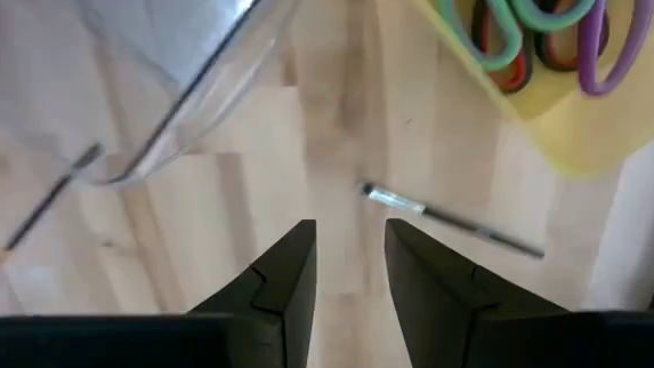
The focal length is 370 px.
What's the depth of the thin brush at (x=451, y=221) in this frame in inches? -> 10.9
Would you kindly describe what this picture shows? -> A black two-fingered gripper is above a light wooden surface with a thin brush lying on it, a yellow container holding colourful looped handles at the top right, and a clear container at the left.
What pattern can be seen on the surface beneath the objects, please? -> Light and darker wood strips
Guess how far the spot at pixel (x=437, y=114) is from the lens. I need it in inches. -> 9.7
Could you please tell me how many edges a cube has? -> Twelve edges
Do you think the spot at pixel (x=404, y=261) or the spot at pixel (x=524, y=183) is closer to the camera? -> spot at pixel (x=404, y=261)
Judging from the image, how far is the thin brush at (x=451, y=221) from the spot at pixel (x=171, y=274) in inches? -> 9.0
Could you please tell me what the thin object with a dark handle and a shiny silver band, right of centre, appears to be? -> A small paintbrush
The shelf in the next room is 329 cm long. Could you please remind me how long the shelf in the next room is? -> The shelf in the next room is 329 cm long.
